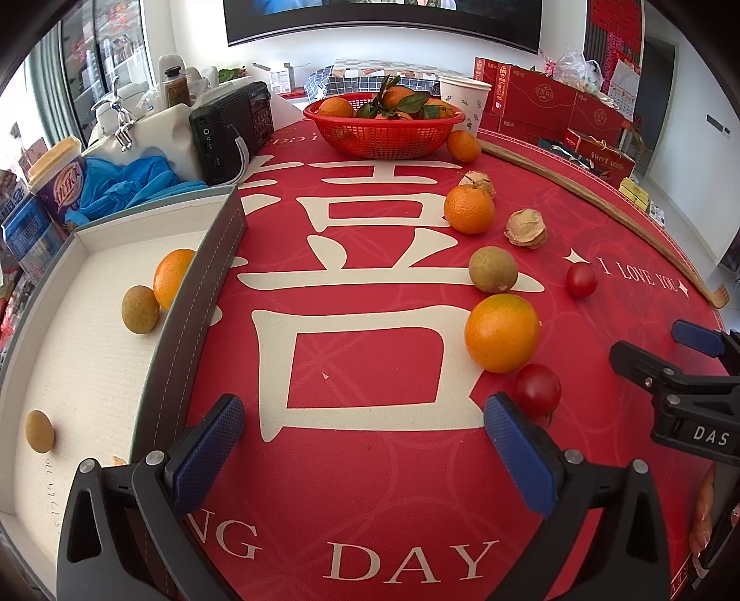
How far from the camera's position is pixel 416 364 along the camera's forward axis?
12.6 centimetres

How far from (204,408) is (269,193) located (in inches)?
7.29

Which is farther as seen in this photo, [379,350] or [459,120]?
[459,120]

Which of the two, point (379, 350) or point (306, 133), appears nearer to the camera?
point (379, 350)

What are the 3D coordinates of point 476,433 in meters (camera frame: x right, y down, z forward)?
(0.048, 0.049, 0.105)

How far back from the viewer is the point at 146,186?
18.0cm

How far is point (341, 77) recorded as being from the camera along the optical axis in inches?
40.48

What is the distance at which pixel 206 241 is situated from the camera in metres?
0.130

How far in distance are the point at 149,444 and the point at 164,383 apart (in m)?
0.027

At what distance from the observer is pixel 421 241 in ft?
0.576

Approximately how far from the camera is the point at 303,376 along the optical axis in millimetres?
123

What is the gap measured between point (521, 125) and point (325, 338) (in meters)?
1.455

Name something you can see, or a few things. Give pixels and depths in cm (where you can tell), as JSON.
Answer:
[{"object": "small brown fruit", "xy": [40, 431]}, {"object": "black radio", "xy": [227, 134], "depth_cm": 20.0}, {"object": "white box", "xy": [70, 370]}, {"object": "small tomato", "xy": [538, 389], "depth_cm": 9.8}, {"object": "mandarin", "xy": [468, 209], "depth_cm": 16.1}, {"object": "brown-green round fruit", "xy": [493, 269], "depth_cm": 13.2}]

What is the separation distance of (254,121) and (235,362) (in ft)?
0.930

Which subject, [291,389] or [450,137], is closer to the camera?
[291,389]

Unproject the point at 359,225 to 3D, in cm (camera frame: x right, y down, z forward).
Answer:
(-0.2, -6.2, 18.6)

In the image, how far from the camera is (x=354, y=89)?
42.85 inches

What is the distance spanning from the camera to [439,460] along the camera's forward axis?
10.0cm
